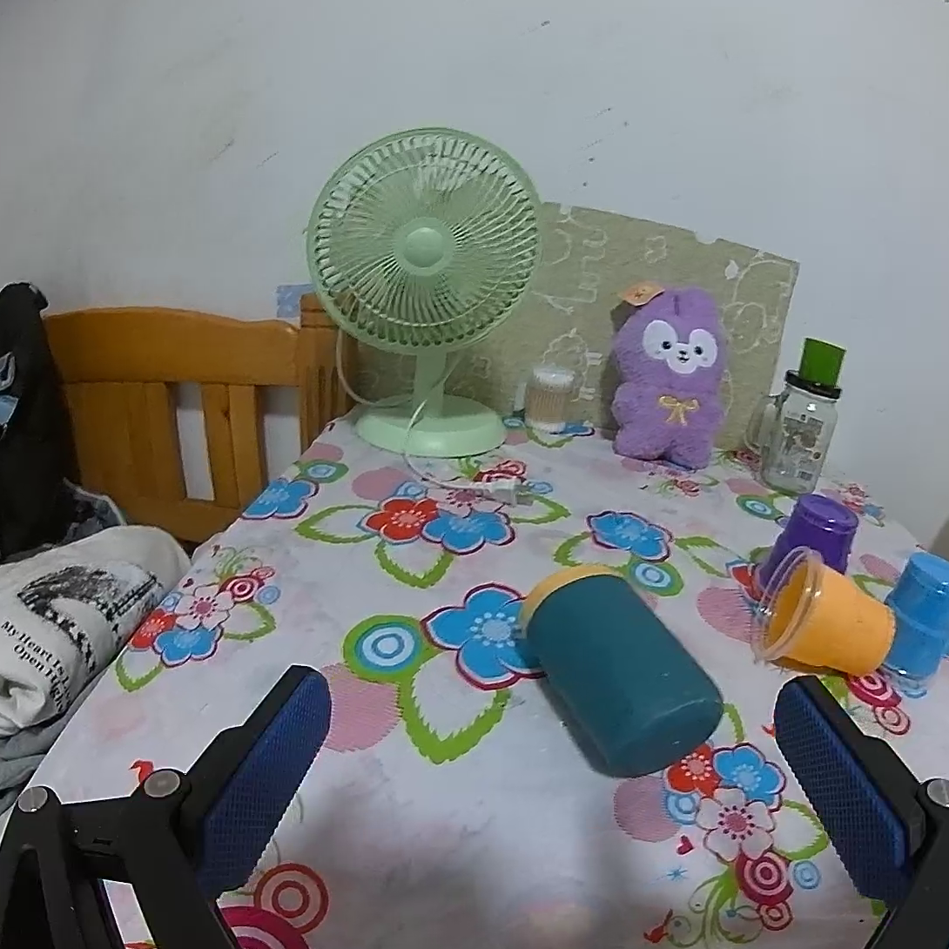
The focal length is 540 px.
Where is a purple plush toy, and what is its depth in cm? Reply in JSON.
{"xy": [670, 374], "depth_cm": 59.2}
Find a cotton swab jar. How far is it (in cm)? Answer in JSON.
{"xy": [549, 398], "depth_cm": 65.3}
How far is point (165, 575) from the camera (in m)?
0.50
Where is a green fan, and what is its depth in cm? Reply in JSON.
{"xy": [423, 284], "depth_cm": 43.1}
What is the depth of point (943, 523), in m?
0.80
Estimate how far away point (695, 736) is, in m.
0.23
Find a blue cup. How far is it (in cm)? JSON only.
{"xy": [923, 615], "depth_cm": 29.6}
